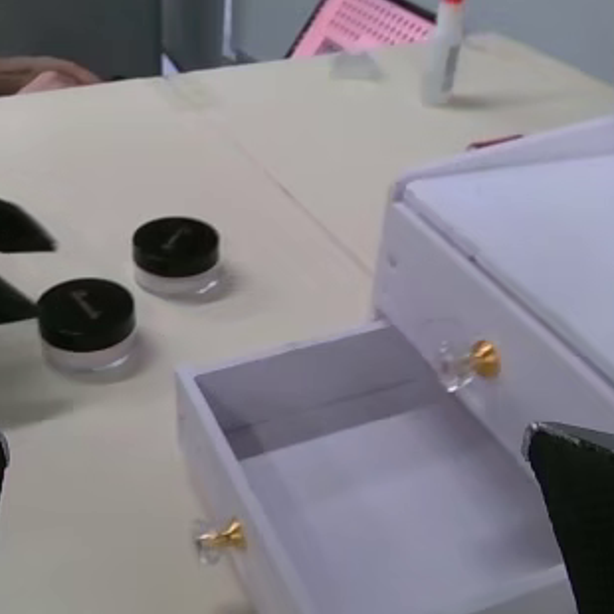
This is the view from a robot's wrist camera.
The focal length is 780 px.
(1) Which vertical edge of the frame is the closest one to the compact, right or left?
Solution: left
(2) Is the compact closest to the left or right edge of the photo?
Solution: left
